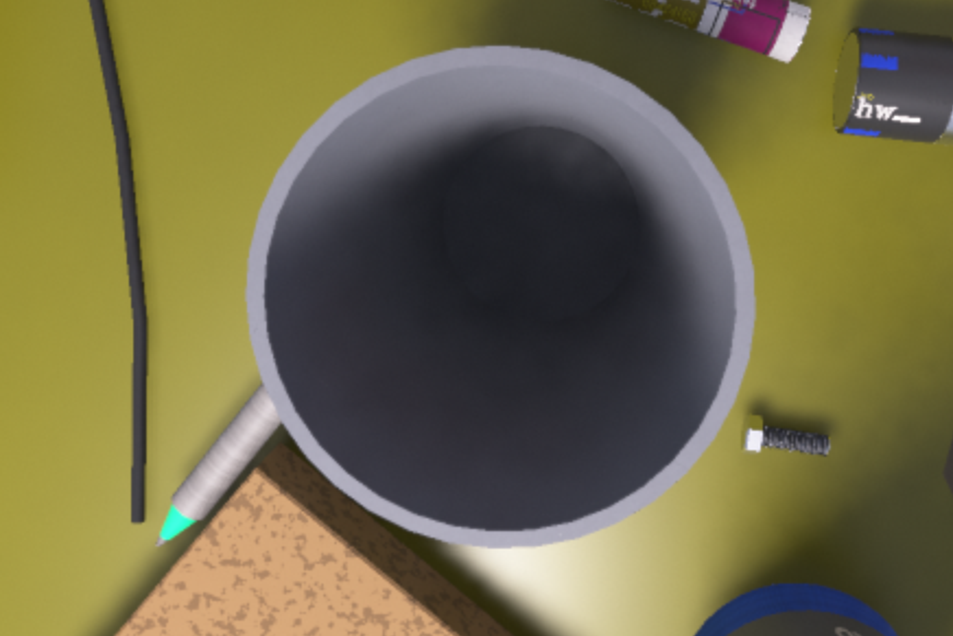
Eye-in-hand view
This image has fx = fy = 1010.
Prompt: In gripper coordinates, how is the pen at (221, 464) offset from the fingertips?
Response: left: 3.1 inches, down: 5.0 inches and forward: 5.3 inches

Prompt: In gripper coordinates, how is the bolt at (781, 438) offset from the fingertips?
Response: right: 2.9 inches, down: 4.5 inches and forward: 5.3 inches

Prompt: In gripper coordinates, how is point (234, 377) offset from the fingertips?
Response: left: 3.0 inches, down: 4.3 inches and forward: 6.0 inches

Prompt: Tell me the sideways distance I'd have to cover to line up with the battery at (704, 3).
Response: right: 1.9 inches

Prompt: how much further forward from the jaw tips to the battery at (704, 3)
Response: around 6.5 inches

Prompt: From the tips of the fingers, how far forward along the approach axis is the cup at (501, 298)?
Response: around 6.0 inches

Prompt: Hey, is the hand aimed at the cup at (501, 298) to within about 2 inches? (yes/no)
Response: no

